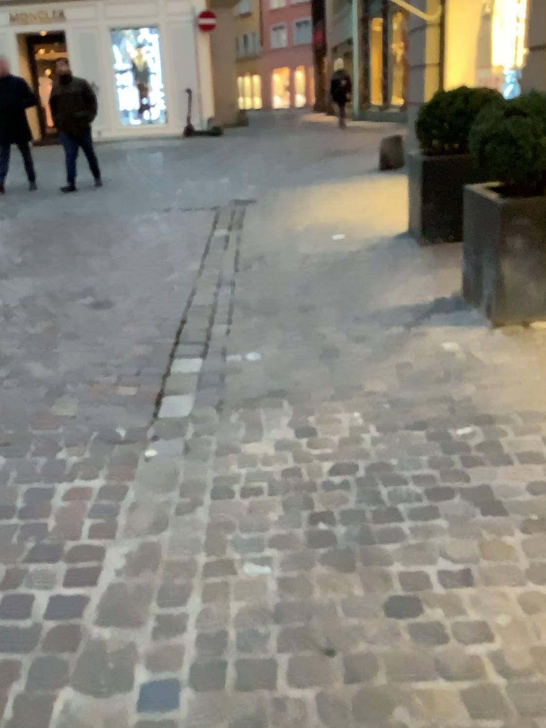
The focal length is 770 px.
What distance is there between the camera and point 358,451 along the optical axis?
8.70 ft

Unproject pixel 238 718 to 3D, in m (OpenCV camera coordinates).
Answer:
(-0.07, 0.73, 1.57)

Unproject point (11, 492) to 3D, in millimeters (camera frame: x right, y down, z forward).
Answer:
(-856, 421, 2488)

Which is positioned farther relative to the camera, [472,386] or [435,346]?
[435,346]

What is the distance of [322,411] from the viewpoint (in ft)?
9.81

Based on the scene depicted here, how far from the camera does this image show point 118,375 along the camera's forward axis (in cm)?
348

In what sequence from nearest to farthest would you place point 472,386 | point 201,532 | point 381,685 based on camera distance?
point 381,685
point 201,532
point 472,386

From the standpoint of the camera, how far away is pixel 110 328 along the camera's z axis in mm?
4140

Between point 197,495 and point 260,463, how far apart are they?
0.28m

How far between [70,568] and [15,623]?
9.7 inches

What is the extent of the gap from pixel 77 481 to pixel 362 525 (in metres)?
0.98

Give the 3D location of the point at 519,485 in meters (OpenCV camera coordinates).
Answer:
(0.75, 0.37, 2.37)

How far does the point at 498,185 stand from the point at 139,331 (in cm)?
195

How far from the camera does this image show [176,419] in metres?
3.03

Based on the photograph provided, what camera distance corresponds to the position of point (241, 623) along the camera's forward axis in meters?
1.85

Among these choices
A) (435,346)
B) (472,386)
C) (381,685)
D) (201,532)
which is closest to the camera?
(381,685)

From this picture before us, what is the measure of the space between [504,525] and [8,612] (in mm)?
1352

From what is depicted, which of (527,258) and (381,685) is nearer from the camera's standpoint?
(381,685)

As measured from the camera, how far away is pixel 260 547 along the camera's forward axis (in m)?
2.15

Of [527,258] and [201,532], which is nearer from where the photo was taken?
[201,532]

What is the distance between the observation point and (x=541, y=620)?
1.80 m

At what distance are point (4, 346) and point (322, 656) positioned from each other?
2.76 meters

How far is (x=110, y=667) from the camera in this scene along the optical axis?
1.73m
